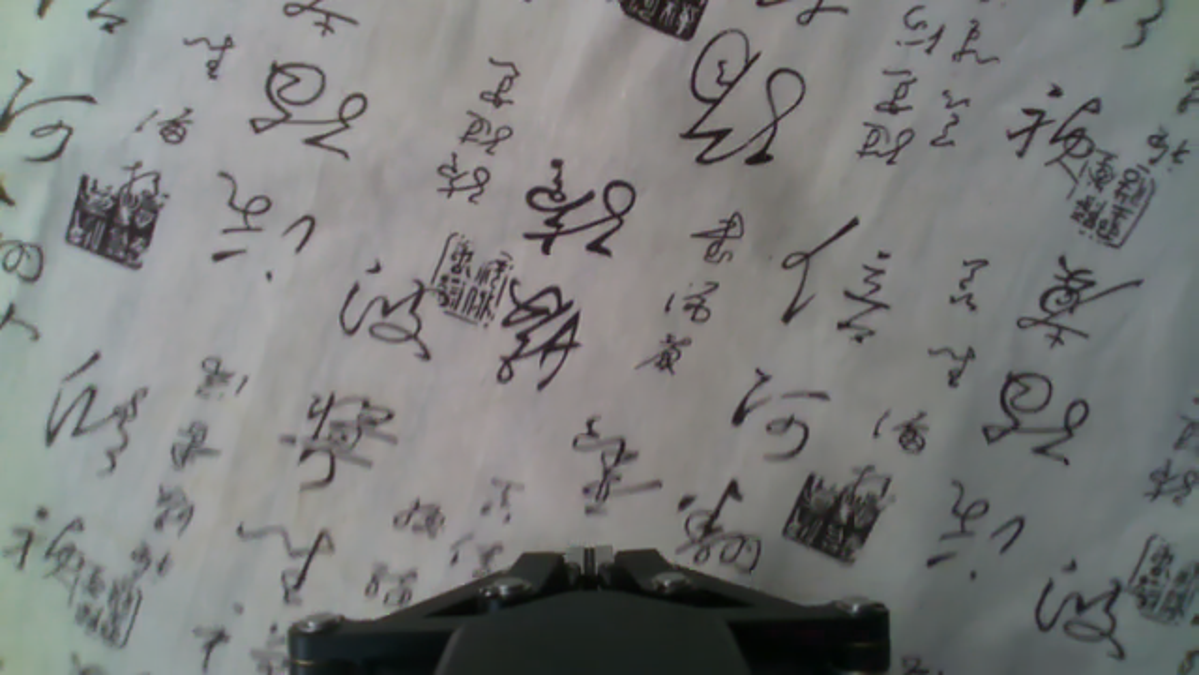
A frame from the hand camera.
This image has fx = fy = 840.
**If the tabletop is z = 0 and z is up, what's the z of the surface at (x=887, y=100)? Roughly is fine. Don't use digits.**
zero millimetres

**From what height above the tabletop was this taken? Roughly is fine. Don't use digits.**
three hundred twenty-nine millimetres

